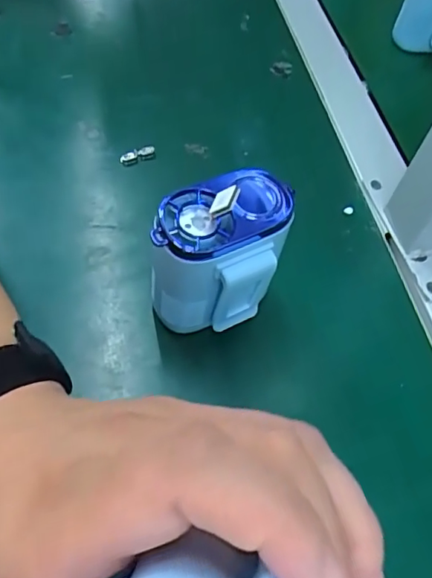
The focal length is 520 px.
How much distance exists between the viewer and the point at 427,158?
0.989 ft

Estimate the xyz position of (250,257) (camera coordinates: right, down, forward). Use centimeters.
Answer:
(1.6, -1.5, 24.3)

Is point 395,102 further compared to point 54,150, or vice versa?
point 395,102

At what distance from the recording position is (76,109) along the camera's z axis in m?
0.376

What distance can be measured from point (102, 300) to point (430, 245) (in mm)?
204

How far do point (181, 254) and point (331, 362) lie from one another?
0.115 meters

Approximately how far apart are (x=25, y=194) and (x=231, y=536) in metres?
0.288

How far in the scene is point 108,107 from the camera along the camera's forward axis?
0.373 m

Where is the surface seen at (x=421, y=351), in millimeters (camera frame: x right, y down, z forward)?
(115, 34, 306)

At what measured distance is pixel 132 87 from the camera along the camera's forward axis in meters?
0.385

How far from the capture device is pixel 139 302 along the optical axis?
0.298m

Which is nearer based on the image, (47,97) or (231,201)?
(231,201)

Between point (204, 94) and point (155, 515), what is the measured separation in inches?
13.91

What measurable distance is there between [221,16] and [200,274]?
0.317 metres

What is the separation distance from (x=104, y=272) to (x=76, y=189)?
0.071 m

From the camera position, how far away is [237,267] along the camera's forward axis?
0.788 feet

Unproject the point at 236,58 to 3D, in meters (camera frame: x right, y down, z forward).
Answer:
(0.018, -0.195, 0.425)

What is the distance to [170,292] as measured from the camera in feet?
0.854

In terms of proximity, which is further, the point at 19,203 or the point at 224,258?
the point at 19,203

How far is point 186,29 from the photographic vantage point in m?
0.426

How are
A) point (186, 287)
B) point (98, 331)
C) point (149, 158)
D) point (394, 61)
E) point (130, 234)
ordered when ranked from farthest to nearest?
point (394, 61)
point (149, 158)
point (130, 234)
point (98, 331)
point (186, 287)

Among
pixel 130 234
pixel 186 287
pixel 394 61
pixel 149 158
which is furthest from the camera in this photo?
pixel 394 61

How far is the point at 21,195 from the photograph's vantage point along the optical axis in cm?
34.2
